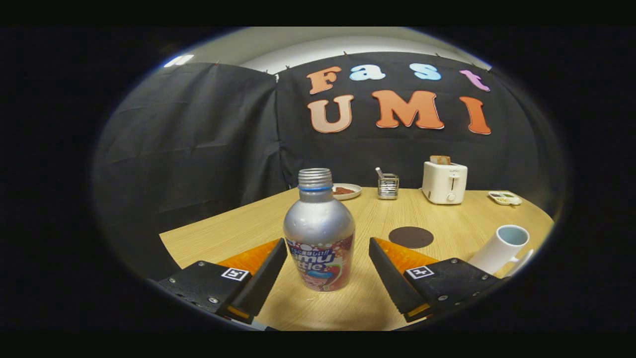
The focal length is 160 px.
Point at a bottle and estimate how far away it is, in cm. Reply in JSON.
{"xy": [319, 225], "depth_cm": 14.0}
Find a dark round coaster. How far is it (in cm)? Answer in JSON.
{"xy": [409, 236], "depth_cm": 30.1}
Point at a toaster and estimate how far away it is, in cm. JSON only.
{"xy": [444, 175], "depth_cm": 42.1}
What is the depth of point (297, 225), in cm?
14.5
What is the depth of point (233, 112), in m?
0.903
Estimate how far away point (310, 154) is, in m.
1.104
